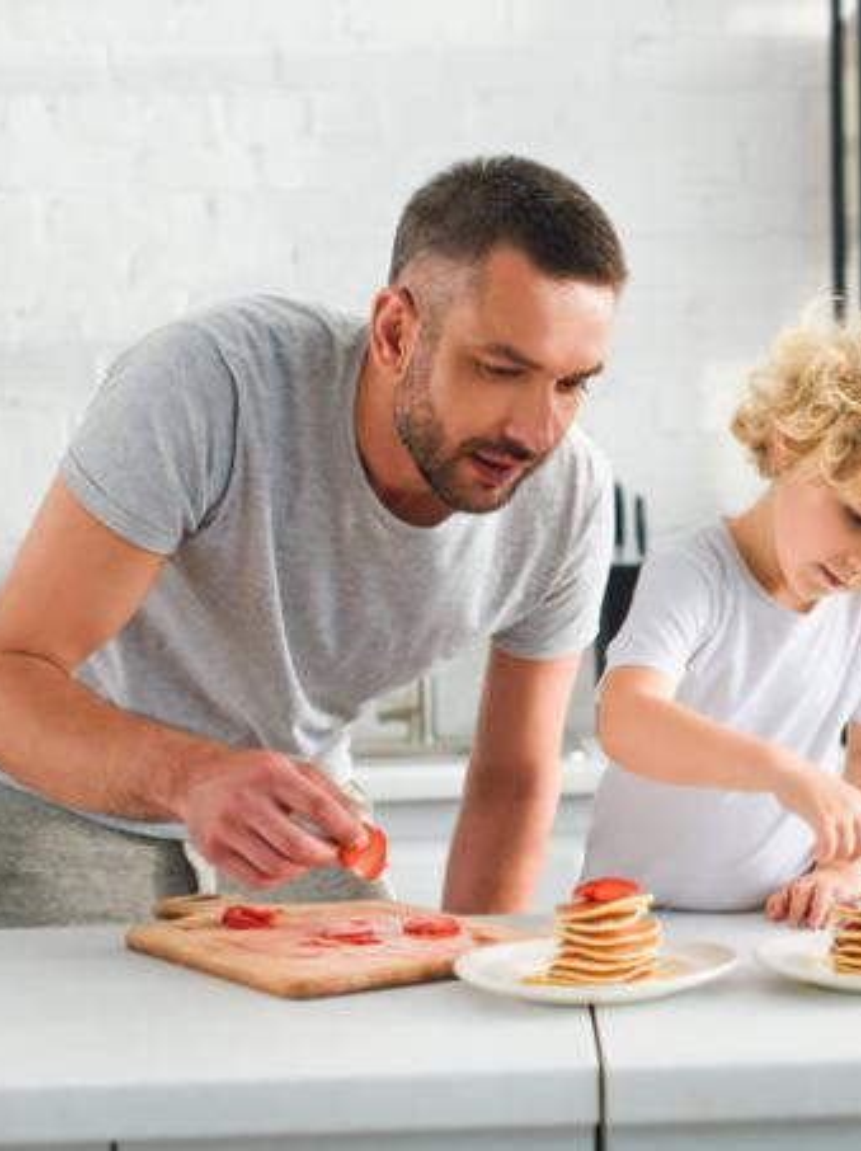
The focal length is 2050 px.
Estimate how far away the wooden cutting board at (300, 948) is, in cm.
164.8
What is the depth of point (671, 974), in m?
1.540
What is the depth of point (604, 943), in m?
1.502
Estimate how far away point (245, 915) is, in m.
1.729
